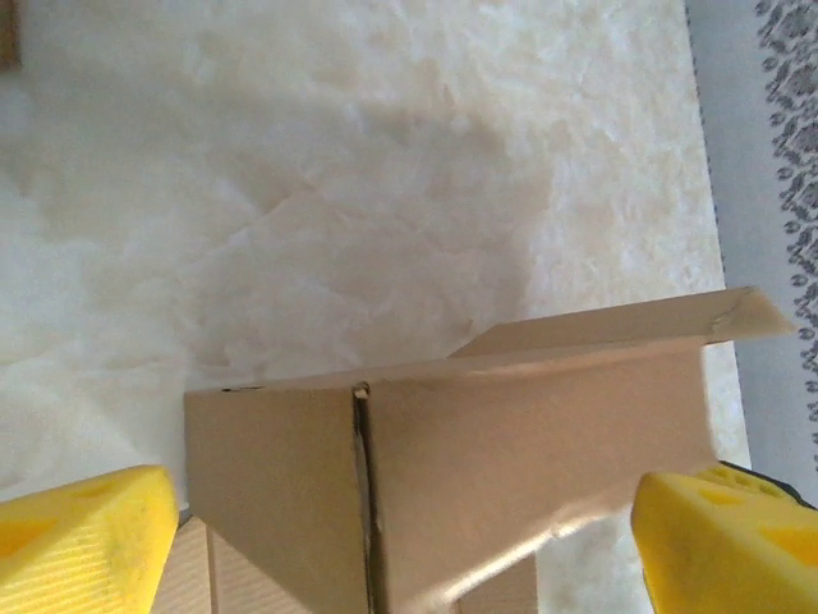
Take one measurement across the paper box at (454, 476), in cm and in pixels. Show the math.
True span ~ 18.5 cm
Opposite edges: (210, 530), (707, 422)
Apparent span = sqrt((707 - 210)**2 + (530 - 422)**2) = 509 px
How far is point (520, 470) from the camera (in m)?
0.12
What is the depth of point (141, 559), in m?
0.08
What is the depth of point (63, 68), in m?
0.20
